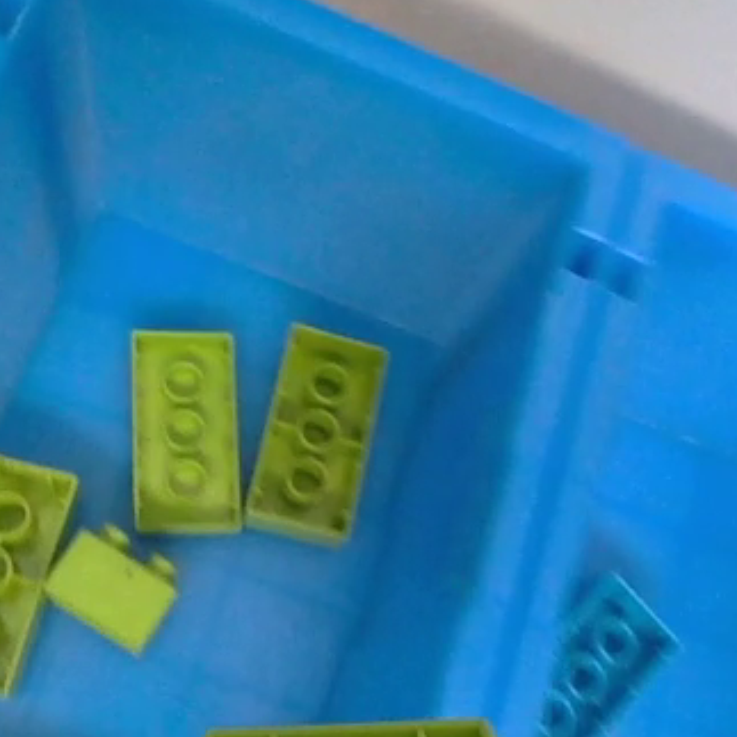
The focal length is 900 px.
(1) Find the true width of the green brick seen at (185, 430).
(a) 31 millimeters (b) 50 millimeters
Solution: a
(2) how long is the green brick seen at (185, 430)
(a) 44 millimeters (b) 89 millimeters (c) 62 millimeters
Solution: c
